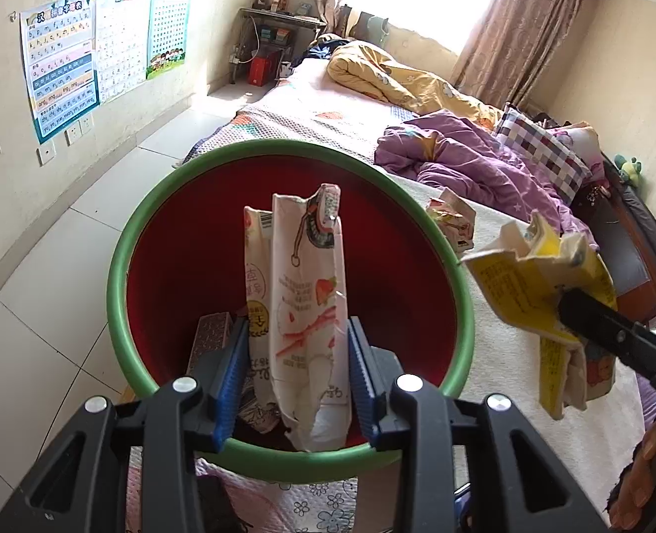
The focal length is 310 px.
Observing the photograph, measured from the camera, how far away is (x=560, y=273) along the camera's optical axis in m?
0.10

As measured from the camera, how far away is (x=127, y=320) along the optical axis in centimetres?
13.5

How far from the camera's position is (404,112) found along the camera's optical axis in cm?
154.2

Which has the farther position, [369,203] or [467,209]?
[467,209]

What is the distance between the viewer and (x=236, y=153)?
22.3 cm

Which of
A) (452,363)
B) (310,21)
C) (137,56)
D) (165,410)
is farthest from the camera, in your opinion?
(310,21)

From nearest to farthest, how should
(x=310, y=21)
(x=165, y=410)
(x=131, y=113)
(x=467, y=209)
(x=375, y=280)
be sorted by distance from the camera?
1. (x=165, y=410)
2. (x=375, y=280)
3. (x=467, y=209)
4. (x=131, y=113)
5. (x=310, y=21)

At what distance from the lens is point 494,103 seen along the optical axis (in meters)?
2.28

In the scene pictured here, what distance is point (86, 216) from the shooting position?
1079mm

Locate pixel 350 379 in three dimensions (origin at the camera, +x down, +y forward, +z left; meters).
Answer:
(0.037, 0.097, -0.008)

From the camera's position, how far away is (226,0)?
152.9 cm

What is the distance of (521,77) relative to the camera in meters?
1.98

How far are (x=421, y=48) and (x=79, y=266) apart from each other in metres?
2.97

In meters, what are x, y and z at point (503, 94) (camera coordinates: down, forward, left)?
(-1.555, 2.187, -1.690)

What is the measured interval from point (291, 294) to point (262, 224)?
36 mm

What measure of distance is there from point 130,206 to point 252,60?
183.3cm

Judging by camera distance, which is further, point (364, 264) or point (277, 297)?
point (364, 264)

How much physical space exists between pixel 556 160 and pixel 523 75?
132.1 centimetres

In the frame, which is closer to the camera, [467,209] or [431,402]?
[431,402]

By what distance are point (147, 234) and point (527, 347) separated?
37.2 centimetres

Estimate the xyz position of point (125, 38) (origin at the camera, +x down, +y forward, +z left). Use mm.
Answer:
(-1094, 917, 949)

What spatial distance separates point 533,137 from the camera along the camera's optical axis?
4.592 feet

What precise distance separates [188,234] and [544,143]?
1943mm
